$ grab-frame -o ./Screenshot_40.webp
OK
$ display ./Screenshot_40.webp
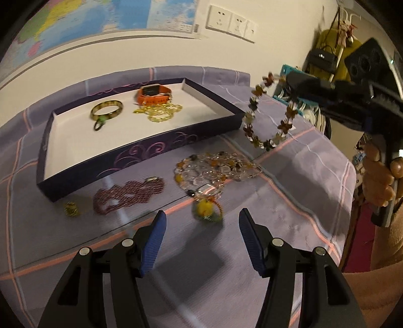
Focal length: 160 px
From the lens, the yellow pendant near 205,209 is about 5.4 inches away.
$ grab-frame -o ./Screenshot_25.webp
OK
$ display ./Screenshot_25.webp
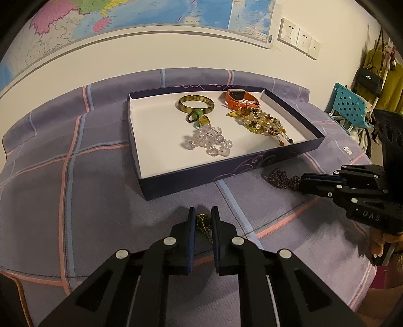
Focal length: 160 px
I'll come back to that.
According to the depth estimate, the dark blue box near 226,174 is 6.1 inches from the camera.
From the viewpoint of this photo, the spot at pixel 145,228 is 4.6 inches away.
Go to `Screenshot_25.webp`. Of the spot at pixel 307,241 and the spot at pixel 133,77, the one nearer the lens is the spot at pixel 307,241.
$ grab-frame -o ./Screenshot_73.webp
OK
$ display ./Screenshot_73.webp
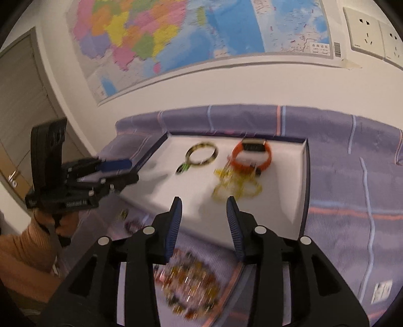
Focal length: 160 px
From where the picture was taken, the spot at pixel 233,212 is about 3.9 inches away.
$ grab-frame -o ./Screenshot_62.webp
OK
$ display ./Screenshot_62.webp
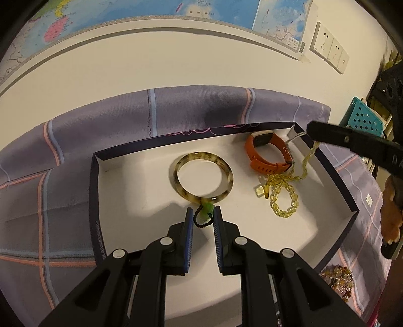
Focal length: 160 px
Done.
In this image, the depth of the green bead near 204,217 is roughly 5.2 inches.
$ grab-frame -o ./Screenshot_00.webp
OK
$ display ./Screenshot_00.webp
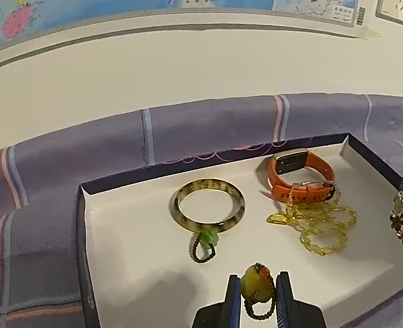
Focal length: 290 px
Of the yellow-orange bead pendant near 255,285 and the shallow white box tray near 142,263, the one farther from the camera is the shallow white box tray.
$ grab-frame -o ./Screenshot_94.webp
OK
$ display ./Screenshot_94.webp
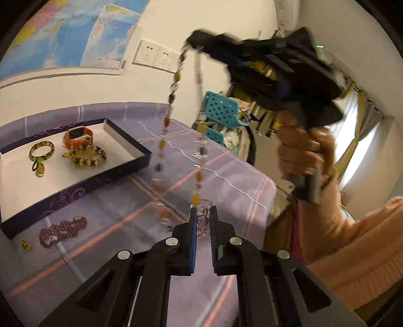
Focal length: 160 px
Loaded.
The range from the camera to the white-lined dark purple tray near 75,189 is 6.1 inches.
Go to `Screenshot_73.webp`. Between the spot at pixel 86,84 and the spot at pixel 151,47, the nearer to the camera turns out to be the spot at pixel 151,47.
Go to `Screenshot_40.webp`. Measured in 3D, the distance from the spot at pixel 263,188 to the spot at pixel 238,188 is 1.3 inches.
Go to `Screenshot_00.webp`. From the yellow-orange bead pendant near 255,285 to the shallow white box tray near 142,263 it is 4.5 inches.
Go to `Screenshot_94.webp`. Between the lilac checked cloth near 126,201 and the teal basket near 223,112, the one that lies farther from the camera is the teal basket.
